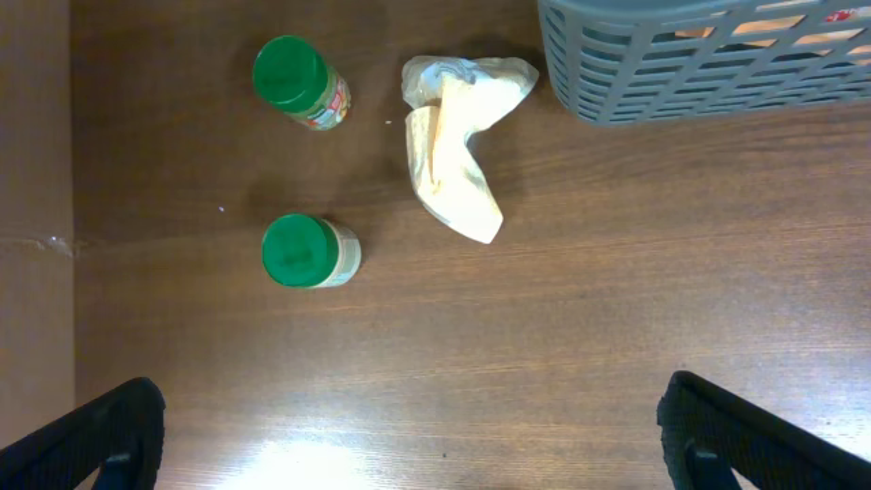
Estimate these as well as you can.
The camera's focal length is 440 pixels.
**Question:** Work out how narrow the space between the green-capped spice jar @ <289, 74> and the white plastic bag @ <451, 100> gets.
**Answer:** about 5.7 centimetres

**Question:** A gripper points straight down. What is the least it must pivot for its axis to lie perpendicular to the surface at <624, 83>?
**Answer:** about 82°

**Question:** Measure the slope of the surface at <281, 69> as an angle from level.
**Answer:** about 1°

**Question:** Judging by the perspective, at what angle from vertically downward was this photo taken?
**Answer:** about 14°

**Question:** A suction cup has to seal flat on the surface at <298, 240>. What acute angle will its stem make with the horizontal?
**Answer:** about 89°

